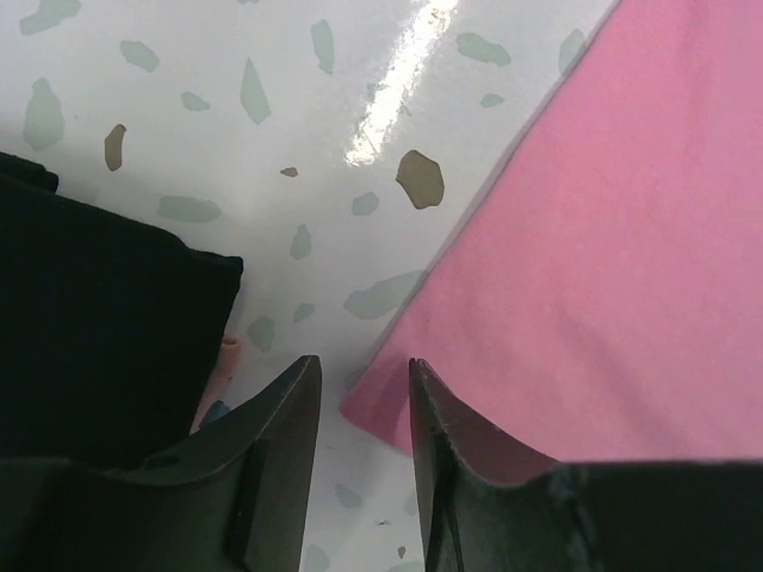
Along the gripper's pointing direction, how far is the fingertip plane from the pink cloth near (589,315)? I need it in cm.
2 cm.
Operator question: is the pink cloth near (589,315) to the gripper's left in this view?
No.
